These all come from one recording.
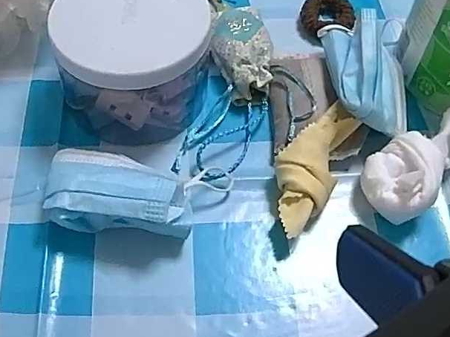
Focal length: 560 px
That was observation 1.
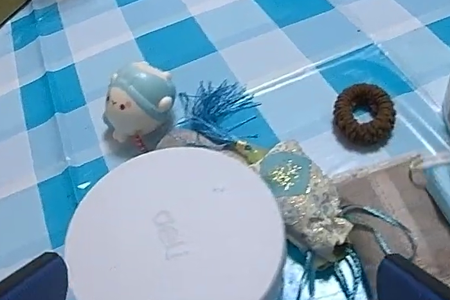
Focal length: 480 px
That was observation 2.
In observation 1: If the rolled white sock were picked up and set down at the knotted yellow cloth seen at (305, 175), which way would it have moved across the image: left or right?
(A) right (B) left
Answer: (B)
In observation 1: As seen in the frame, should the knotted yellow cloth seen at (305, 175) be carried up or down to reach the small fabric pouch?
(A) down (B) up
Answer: (B)
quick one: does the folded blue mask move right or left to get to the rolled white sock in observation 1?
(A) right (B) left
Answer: (A)
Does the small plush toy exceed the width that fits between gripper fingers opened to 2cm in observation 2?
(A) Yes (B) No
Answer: (A)
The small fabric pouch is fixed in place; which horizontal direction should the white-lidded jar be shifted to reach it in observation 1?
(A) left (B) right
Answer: (B)
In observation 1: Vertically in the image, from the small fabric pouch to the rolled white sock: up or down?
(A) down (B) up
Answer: (A)
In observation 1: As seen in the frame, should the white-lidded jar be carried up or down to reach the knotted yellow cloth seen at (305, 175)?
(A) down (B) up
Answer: (A)
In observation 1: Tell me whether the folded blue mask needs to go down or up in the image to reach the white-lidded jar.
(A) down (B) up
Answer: (B)
